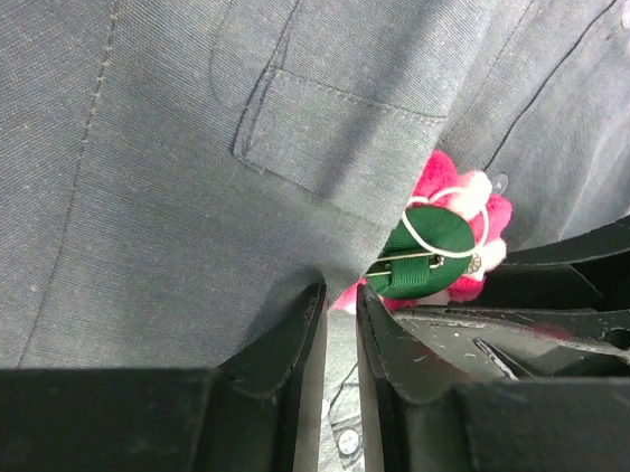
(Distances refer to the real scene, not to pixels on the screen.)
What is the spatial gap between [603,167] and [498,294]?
0.430 feet

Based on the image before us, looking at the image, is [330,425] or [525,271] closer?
[525,271]

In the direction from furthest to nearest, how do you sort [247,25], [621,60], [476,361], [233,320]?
[621,60]
[476,361]
[233,320]
[247,25]

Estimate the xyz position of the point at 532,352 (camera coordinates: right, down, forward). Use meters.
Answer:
(0.080, 0.043, 0.156)

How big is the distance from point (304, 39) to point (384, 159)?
0.115 ft

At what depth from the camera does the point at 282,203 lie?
0.115m

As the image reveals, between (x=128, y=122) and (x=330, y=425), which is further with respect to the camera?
(x=330, y=425)

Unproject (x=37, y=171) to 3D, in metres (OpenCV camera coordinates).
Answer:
(-0.056, -0.013, 0.090)

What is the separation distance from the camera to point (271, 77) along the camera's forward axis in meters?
0.101

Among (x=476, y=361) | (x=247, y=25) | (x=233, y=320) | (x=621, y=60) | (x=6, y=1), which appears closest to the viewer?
(x=6, y=1)

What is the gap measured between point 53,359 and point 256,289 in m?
0.052

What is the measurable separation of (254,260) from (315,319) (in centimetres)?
2.4

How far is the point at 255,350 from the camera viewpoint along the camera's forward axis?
0.297 ft

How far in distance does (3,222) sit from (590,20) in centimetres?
21.3

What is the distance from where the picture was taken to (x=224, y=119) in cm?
10.0

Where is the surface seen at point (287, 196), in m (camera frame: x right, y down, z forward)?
(-0.007, -0.010, 0.115)

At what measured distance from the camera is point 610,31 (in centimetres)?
18.2

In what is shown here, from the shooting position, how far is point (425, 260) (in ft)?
0.486

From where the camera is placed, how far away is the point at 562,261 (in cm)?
17.2

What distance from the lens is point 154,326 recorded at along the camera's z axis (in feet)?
0.378

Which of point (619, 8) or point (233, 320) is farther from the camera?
point (619, 8)

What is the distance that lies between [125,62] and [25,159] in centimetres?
2.8

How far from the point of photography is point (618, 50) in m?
0.191
